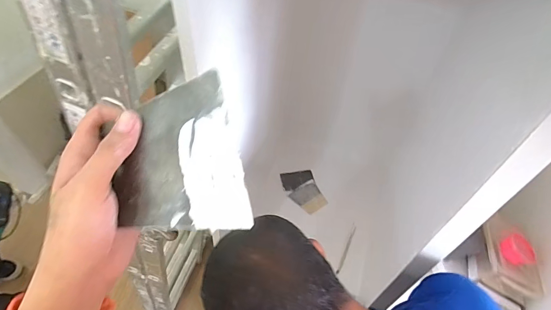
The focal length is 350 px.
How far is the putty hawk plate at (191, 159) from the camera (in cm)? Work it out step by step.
Edge pixels: (210, 69), (210, 230)
Real size ≈ 11.1 cm
Apparent size = 230 - 69 = 161 px
Depth = focal length · real size / apparent size = 350 · 11.1 / 161 = 24.1 cm
